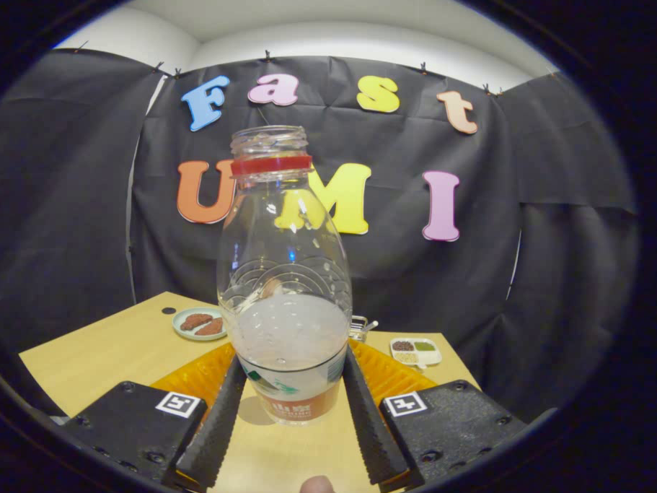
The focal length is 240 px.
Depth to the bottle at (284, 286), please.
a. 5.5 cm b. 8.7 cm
b
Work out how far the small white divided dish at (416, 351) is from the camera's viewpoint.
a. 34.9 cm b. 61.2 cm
b
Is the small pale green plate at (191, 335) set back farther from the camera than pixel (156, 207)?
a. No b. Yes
a
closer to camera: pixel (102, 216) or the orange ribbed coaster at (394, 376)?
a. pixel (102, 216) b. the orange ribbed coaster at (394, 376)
b
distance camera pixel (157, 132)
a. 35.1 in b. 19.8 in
a
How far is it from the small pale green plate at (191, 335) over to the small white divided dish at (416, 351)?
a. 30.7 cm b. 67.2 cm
b
